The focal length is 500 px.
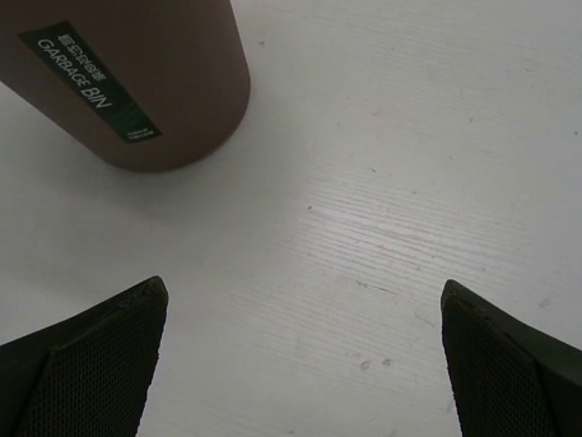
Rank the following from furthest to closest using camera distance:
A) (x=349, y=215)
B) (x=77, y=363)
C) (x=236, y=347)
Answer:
(x=349, y=215) > (x=236, y=347) > (x=77, y=363)

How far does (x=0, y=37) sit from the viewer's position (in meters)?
0.259

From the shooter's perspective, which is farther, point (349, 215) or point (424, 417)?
point (349, 215)

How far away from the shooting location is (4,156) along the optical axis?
18.03 inches

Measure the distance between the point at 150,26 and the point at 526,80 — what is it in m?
0.299

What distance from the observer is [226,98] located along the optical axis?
39.2cm

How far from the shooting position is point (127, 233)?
0.410 m

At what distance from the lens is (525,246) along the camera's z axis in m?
0.355

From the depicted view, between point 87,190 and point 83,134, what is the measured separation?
0.296 feet

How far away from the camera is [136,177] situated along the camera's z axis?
1.402 ft

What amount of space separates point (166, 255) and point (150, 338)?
266 millimetres

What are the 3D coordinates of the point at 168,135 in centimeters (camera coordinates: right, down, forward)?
(-8.9, -6.0, 37.4)

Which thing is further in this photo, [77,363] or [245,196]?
[245,196]

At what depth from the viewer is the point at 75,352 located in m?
0.098

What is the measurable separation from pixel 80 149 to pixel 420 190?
29.3cm

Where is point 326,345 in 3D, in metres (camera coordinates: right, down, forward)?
(0.026, 0.091, 0.352)

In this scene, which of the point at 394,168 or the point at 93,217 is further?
the point at 93,217

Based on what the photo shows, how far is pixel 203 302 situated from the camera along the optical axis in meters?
0.379

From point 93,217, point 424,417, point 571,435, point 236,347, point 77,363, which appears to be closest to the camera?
point 571,435

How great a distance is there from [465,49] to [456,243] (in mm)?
179

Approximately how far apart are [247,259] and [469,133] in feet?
0.667

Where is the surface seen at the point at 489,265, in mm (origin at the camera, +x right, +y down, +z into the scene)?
(145, 34, 354)

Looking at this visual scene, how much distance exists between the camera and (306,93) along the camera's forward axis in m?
0.433
